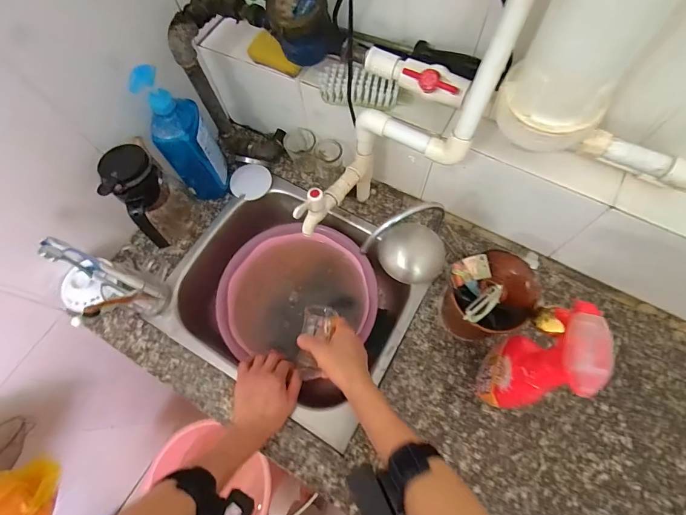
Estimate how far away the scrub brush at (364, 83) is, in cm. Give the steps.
Edge pixels: (319, 80), (399, 90)
Actual span across the view ≈ 12.6 cm
Span in the image = √((399 - 319)² + (90 - 80)²) = 81 px
Focal length ≈ 360 px
Depth = focal length × actual span / span in the image = 360 × 12.6 / 81 = 56.0 cm
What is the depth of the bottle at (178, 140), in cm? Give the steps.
Edge pixels: (143, 64), (214, 199)
Actual span across the view ≈ 26.6 cm
Span in the image = √((214 - 143)² + (199 - 64)²) = 153 px
Depth = focal length × actual span / span in the image = 360 × 26.6 / 153 = 62.6 cm
